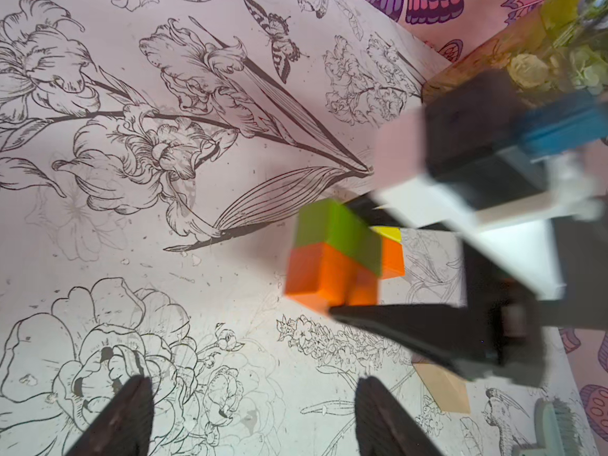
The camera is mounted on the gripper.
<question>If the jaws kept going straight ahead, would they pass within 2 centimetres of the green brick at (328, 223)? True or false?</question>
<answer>False</answer>
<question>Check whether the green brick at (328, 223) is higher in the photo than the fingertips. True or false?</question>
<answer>True</answer>
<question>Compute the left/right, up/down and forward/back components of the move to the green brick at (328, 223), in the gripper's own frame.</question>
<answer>4.3 centimetres right, 2.4 centimetres down and 12.5 centimetres forward</answer>
